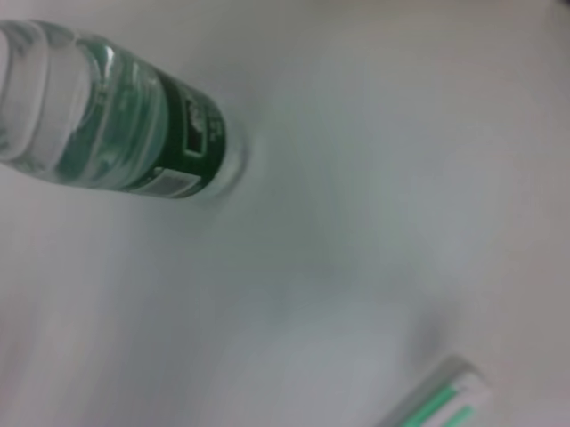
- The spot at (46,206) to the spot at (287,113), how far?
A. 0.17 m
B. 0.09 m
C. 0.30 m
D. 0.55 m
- A
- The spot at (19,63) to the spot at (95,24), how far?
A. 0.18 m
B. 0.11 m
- A
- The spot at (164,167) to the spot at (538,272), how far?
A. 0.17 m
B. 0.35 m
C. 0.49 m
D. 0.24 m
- A
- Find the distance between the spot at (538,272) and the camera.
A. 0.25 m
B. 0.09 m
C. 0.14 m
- A
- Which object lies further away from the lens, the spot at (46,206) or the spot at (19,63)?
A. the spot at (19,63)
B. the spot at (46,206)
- B
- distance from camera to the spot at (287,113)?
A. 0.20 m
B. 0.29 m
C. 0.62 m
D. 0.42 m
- B
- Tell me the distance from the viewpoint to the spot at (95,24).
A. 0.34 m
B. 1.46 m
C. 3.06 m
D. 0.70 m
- A
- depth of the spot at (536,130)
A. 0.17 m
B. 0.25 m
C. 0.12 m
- B
